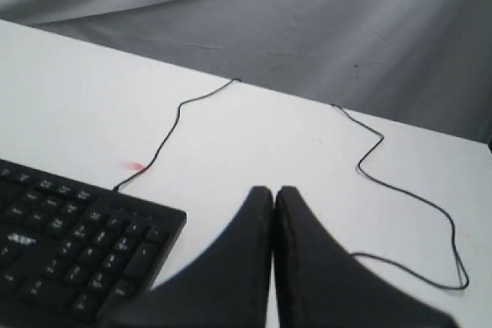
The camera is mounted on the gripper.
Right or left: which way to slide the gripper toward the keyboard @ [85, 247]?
Left
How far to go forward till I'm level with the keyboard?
192 millimetres
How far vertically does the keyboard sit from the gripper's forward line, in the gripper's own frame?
Down by 148 millimetres
